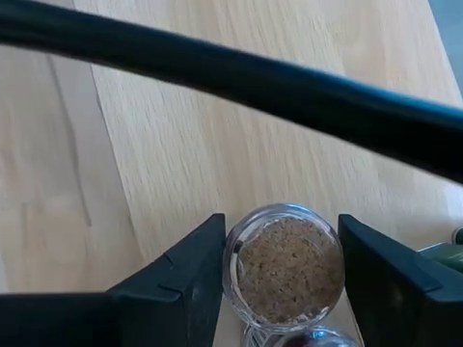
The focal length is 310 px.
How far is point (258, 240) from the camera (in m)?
0.092
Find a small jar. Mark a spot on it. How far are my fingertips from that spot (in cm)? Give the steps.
Where the fingertips would meet: pixel (283, 228), depth ≈ 10.9 cm
Small jar: pixel (284, 275), depth ≈ 9.0 cm
Ahead = object depth - fingertip depth = 9.0 - 10.9 = -1.9 cm
Right of the fingertips ≈ -0.2 cm
Down from the fingertips ≈ 1.1 cm
Straight-line distance = √(ahead² + right² + down²) = √((-1.9)² + (-0.2)² + 1.1²) = 2.2 cm
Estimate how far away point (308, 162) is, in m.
0.152
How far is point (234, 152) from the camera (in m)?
0.145
